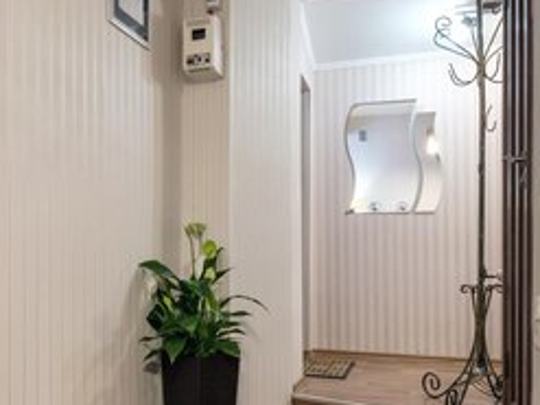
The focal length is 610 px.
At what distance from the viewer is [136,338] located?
2.65 m

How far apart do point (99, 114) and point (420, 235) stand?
3.65 meters

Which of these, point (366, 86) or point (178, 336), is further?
point (366, 86)

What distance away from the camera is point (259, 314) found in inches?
130

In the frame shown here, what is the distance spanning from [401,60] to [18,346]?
4448 millimetres

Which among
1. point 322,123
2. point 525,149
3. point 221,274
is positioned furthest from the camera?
point 322,123

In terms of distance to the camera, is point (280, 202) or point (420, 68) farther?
point (420, 68)

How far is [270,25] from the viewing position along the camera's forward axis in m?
3.51

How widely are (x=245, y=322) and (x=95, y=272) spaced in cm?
111

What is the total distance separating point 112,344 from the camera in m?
2.44

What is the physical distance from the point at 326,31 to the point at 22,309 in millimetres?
3648

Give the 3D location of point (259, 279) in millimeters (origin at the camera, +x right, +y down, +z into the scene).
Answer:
(-78, 422, 3337)

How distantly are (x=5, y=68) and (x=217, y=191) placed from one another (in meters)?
1.45

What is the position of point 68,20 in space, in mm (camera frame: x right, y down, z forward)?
(-746, -665, 2186)

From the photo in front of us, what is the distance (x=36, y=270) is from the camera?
76.7 inches

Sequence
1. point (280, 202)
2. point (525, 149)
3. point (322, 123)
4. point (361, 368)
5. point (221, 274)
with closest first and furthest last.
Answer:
1. point (525, 149)
2. point (221, 274)
3. point (280, 202)
4. point (361, 368)
5. point (322, 123)

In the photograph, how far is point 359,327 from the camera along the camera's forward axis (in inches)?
216

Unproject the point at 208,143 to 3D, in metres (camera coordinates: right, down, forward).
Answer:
(-0.33, -0.30, 3.13)

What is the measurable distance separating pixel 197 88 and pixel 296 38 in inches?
39.7

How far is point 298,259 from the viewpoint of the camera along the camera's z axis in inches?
156

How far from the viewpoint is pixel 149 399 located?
8.94ft

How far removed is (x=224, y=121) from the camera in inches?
123
